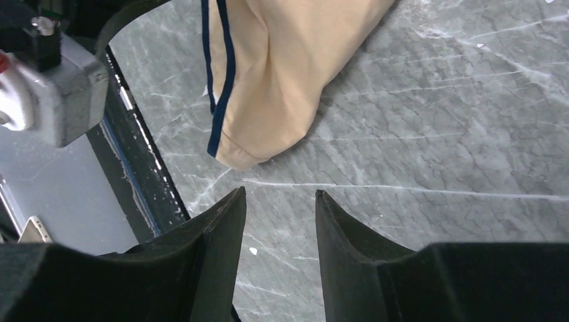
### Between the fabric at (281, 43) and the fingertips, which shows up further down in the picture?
the fingertips

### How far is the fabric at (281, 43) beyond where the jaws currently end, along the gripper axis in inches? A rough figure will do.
5 inches

